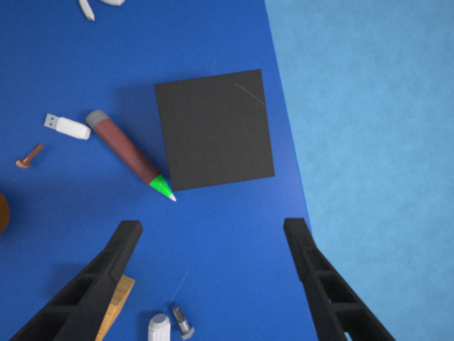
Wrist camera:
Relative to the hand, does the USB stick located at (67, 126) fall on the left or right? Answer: left
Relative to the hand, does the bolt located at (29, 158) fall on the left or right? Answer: left
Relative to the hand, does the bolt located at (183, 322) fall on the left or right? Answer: left
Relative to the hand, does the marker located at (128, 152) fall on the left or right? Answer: left
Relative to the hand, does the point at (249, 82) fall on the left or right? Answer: right
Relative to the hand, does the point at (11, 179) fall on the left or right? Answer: left
